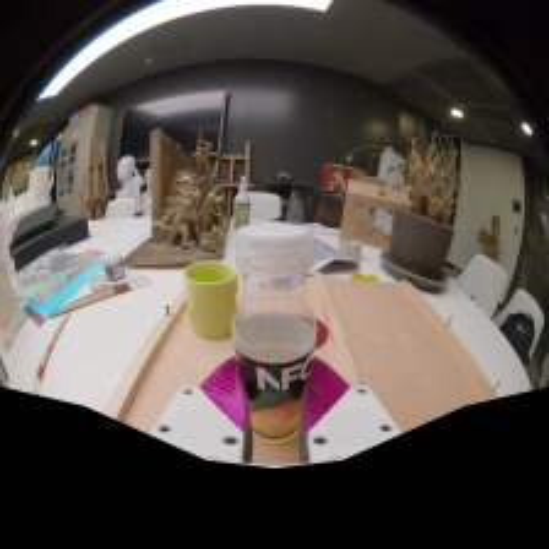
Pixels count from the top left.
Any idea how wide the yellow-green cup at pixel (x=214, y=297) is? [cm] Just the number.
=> 7
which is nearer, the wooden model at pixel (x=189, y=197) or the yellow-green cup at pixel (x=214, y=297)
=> yellow-green cup
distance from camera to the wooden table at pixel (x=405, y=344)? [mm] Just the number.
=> 316
